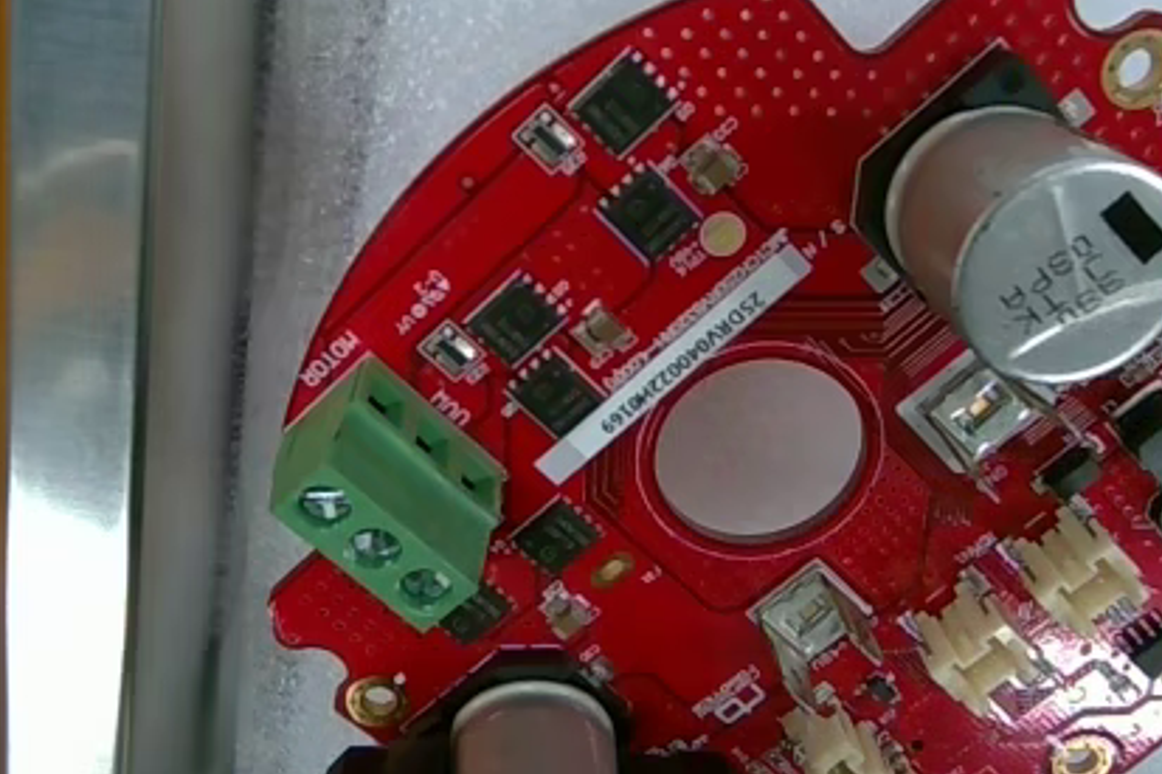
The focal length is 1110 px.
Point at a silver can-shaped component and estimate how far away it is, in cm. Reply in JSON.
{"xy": [1039, 249], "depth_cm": 8.3}
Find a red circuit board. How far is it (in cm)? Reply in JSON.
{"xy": [673, 623], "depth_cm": 11.0}
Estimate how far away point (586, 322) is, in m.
0.10
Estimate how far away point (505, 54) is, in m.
0.11
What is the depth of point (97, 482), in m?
0.10
